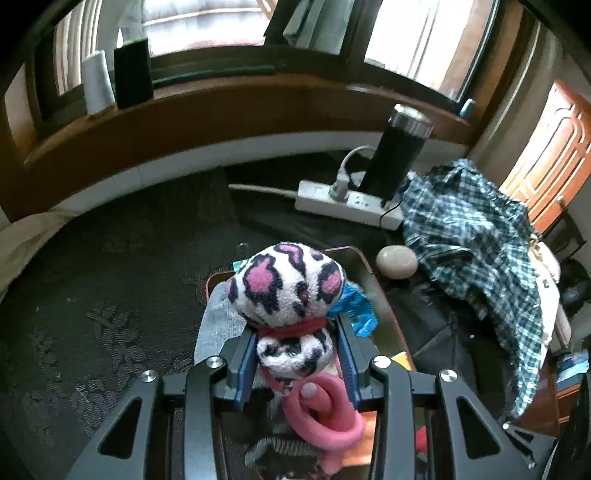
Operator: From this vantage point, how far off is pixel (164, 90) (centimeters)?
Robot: ~23.8 cm.
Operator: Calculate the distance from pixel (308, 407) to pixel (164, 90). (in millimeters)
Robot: ~441 mm.
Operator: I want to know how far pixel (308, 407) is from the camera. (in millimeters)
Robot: ~125 mm.
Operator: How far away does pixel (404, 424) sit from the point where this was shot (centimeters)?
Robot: ~4.7 cm.
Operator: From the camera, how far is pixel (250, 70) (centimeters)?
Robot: ~30.1 cm.
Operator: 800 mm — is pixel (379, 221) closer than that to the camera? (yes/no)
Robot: Yes.
